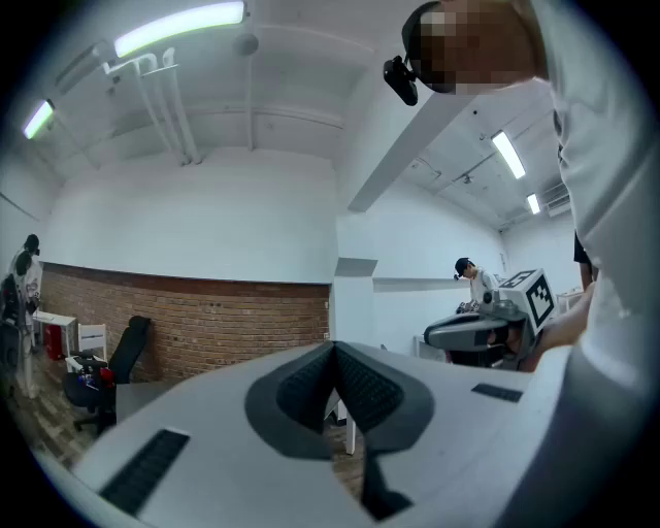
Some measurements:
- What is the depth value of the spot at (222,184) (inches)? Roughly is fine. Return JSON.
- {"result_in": 54}
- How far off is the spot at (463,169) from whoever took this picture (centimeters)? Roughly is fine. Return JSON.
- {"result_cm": 178}
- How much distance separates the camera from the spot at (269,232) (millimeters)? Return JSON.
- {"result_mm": 1418}
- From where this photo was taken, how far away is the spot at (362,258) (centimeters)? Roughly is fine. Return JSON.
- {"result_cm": 140}
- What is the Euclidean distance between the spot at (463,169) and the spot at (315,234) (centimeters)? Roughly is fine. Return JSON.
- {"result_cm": 255}
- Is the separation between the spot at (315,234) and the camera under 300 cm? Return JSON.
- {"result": true}
